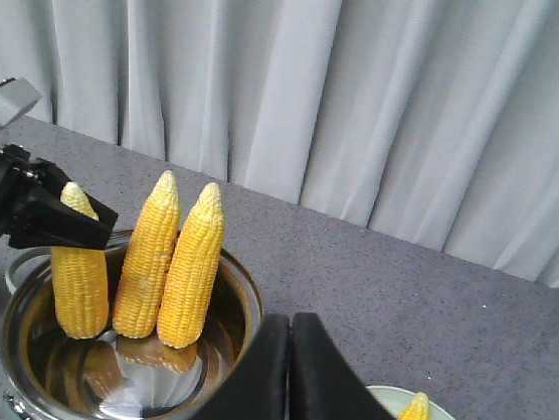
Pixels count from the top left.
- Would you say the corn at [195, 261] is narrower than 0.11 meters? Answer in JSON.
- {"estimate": true}
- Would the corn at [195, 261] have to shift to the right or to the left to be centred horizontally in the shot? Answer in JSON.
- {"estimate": "right"}
